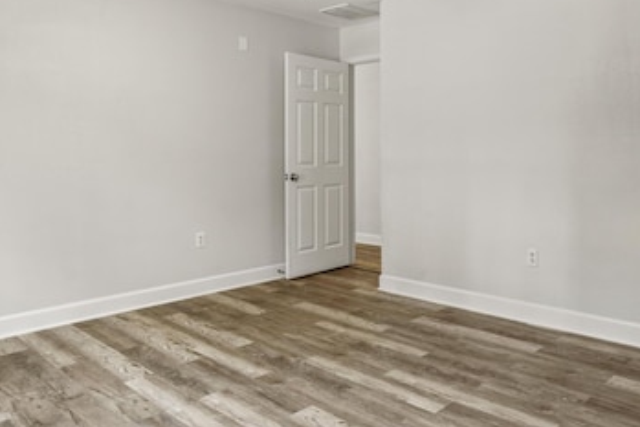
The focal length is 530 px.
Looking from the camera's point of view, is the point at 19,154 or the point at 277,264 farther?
the point at 277,264

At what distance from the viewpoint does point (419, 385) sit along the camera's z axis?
111 inches

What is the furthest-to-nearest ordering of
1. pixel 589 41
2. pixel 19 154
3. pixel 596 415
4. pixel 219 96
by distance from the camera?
pixel 219 96
pixel 19 154
pixel 589 41
pixel 596 415

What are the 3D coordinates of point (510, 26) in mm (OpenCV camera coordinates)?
(1394, -1364, 3602)

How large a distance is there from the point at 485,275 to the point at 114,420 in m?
2.55

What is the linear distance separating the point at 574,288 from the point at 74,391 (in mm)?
2976

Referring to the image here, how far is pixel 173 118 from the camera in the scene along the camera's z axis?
183 inches

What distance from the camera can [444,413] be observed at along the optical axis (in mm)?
2511

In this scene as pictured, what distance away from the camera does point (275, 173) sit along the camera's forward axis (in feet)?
17.6

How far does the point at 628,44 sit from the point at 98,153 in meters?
3.84

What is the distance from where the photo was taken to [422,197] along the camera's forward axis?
4393 millimetres

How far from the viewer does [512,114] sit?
3674 millimetres

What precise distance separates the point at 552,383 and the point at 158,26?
154 inches

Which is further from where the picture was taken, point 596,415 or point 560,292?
point 560,292

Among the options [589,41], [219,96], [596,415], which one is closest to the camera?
[596,415]

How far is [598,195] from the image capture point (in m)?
3.25

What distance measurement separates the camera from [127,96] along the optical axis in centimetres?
440

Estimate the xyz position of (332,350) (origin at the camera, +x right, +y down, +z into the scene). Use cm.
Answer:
(11, 83, 339)

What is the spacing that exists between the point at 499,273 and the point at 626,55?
1.77 metres

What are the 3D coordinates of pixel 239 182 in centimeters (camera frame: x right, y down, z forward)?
(-71, -31, 512)

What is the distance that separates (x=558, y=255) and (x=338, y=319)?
5.37 ft

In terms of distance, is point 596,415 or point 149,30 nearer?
point 596,415

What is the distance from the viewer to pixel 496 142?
12.5 feet
